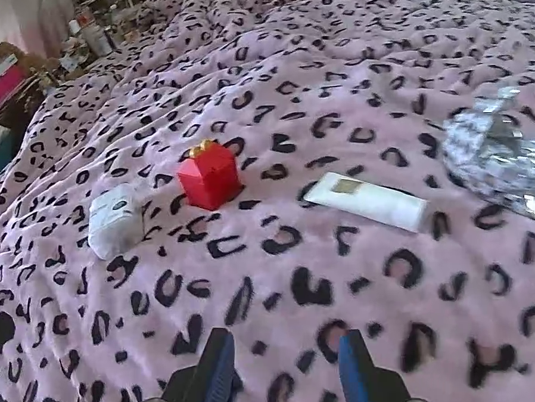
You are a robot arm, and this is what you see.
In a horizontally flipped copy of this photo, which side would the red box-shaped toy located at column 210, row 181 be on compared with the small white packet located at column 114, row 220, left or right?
left
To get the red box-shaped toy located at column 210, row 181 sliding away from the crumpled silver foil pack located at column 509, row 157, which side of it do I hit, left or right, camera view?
right
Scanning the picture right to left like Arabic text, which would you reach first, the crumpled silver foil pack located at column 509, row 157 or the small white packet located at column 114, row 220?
the crumpled silver foil pack
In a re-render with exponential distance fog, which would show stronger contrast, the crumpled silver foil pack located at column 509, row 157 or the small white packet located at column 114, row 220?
the crumpled silver foil pack
